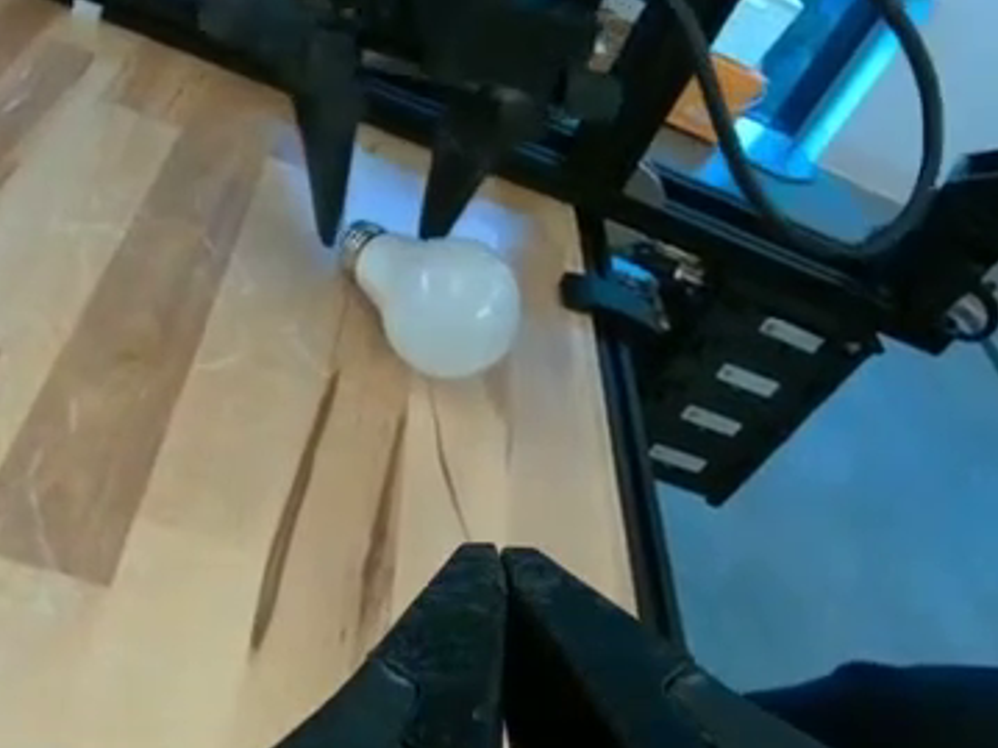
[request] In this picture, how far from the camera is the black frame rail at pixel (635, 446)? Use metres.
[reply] That's 0.442 metres.
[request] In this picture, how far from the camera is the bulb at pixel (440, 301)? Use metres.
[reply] That's 0.399 metres.
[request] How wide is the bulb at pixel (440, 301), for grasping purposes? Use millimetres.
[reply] About 72 millimetres, judging by the image.
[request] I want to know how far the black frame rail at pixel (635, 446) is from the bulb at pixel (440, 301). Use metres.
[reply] My estimate is 0.125 metres.
